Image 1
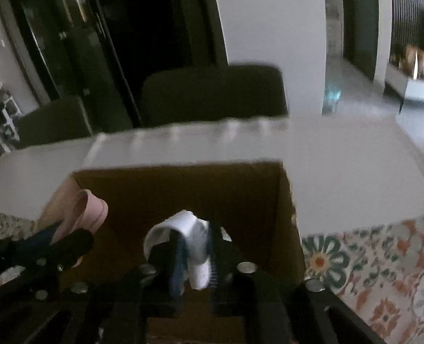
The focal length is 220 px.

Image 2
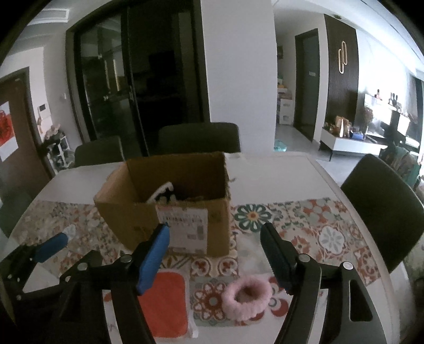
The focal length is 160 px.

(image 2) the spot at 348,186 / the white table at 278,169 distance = 275 millimetres.
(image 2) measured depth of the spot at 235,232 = 348 millimetres.
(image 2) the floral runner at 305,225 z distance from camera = 340 millimetres.
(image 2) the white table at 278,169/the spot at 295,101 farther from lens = The spot at 295,101.
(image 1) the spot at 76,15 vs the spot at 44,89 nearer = The spot at 76,15.
